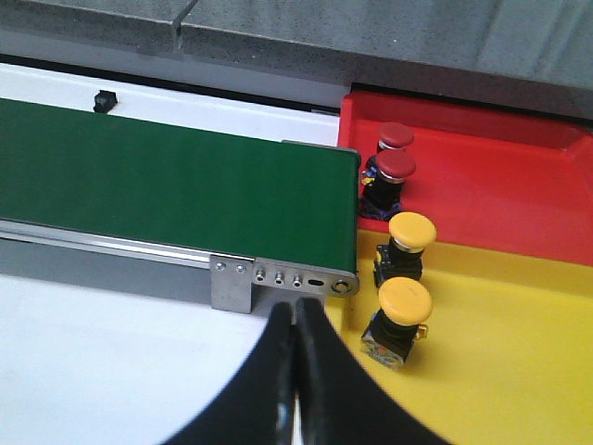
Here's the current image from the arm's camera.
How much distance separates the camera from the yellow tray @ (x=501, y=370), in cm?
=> 36.8 centimetres from the camera.
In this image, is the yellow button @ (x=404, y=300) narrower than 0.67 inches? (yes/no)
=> No.
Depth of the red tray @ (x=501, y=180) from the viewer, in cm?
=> 54.6 centimetres.
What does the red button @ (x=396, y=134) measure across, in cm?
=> I'd put it at 3.5 centimetres.
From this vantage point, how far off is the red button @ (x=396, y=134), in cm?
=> About 45.9 centimetres.
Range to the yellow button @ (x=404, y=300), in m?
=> Roughly 0.318 metres from the viewpoint.
